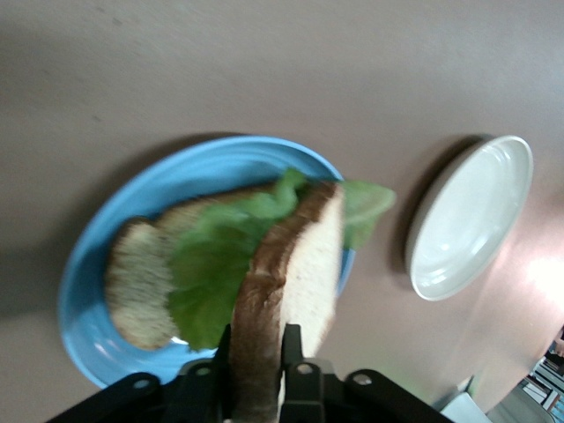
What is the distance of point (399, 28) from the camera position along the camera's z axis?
242 mm

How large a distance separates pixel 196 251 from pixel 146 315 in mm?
53

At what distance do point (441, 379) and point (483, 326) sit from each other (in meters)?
0.128

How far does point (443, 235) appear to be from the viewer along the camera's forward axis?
0.393 meters

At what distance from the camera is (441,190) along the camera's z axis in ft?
1.033

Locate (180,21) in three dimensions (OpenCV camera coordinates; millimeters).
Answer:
(-52, -96, 168)

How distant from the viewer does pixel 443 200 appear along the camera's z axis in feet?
1.178

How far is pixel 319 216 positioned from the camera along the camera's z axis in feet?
0.590

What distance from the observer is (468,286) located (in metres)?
0.516

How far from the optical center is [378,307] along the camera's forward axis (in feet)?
1.299

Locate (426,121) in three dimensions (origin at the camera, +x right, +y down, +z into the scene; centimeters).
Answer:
(12.5, -8.3, 29.9)

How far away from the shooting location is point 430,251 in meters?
0.392

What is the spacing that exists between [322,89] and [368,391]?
187mm

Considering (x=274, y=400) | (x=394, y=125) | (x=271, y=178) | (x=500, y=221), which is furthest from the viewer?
(x=500, y=221)

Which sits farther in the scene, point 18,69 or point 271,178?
point 271,178

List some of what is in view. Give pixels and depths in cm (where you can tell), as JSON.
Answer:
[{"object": "top bread slice", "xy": [295, 282]}, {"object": "lettuce", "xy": [225, 265], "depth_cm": 19.2}]

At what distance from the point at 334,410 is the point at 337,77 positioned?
0.200 m

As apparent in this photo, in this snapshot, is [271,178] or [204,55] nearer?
[204,55]
